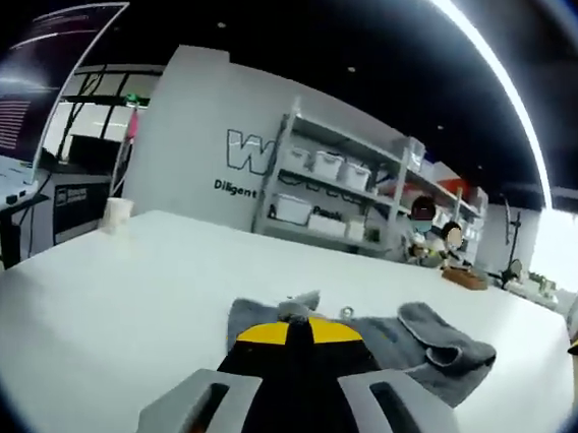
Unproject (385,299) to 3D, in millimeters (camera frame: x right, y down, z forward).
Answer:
(252, 217, 497)

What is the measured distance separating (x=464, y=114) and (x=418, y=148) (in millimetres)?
912

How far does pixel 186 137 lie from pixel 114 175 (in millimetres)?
970

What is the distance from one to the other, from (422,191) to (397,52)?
96.41 inches

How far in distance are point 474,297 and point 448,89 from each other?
2.333 meters

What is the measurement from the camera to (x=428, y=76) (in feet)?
5.358

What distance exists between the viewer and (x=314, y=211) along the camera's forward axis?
2.834 m

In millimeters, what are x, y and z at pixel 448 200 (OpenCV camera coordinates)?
(2796, -310, 3045)

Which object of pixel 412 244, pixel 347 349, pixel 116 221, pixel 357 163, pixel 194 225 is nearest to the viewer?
pixel 347 349

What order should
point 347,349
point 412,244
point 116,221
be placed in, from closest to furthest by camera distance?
1. point 347,349
2. point 116,221
3. point 412,244

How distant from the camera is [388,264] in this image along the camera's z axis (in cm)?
104.3

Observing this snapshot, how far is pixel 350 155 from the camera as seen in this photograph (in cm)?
286.9

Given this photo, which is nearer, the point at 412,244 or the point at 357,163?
the point at 412,244

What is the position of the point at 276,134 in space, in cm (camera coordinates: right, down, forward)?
(-16.5, -102.8, 257.4)

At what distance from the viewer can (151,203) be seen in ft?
7.031

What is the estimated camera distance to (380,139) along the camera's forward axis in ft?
9.761

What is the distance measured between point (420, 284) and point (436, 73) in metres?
2.237

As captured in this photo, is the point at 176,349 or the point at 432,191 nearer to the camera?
the point at 176,349

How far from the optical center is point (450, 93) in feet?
5.579

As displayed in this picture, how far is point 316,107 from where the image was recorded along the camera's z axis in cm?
267.1

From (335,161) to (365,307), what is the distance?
1.884 metres

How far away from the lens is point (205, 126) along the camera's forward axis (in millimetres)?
2276

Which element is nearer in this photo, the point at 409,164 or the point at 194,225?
the point at 194,225
